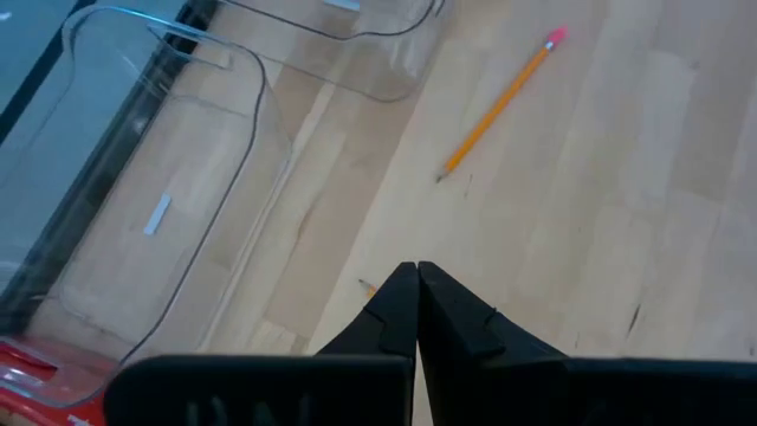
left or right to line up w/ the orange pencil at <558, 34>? Right.
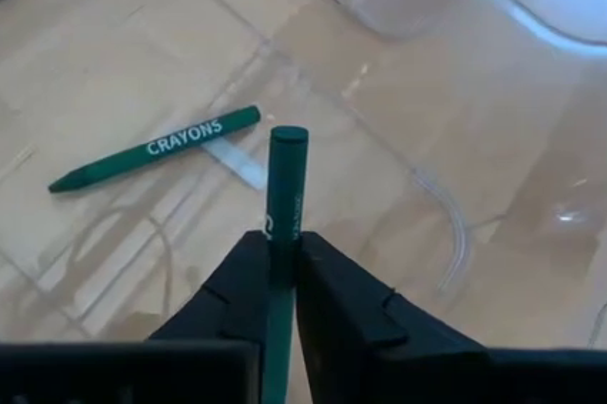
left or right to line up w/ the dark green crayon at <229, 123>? Left.
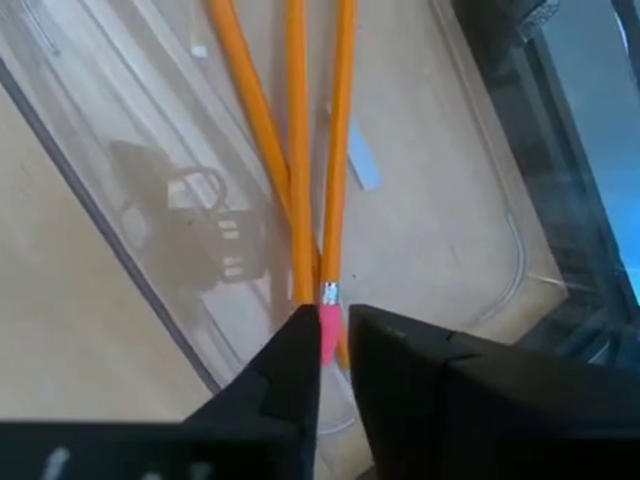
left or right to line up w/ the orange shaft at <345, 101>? Right.
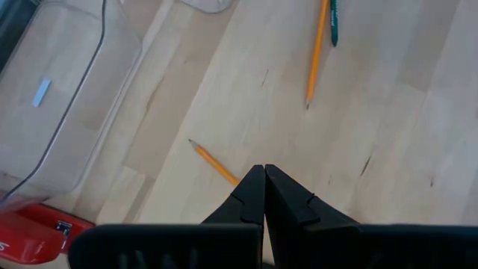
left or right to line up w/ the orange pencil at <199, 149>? Left.
